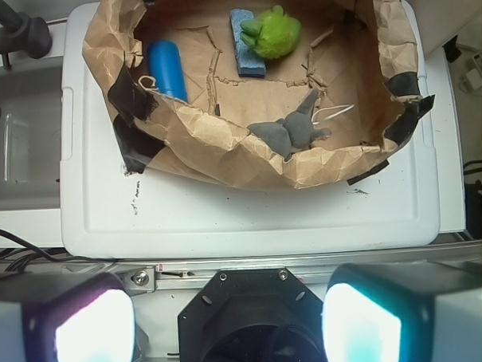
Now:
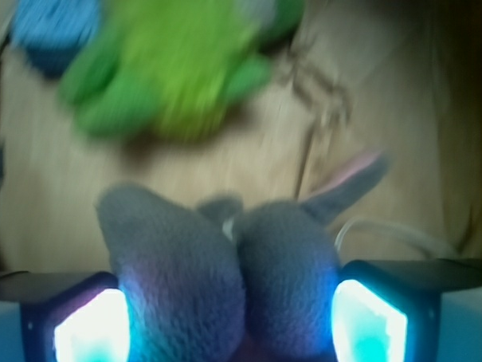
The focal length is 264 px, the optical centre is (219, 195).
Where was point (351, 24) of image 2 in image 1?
[330, 63]
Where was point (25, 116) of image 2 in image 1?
[224, 95]
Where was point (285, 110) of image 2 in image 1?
[308, 93]
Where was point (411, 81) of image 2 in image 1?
[352, 81]
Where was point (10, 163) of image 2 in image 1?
[220, 110]
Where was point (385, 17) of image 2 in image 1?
[343, 59]
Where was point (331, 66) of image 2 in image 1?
[323, 78]
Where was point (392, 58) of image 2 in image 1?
[345, 74]
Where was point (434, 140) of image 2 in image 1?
[360, 101]
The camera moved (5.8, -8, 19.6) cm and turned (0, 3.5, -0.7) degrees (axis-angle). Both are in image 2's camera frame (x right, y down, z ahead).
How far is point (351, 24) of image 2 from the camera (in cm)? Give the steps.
Match in image 1: (330, 63)
Lens distortion: too large to triangulate
Depth ~ 9.5 cm
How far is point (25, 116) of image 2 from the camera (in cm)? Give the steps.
Match in image 1: (224, 95)
Lens distortion: too large to triangulate
Depth ~ 8.7 cm
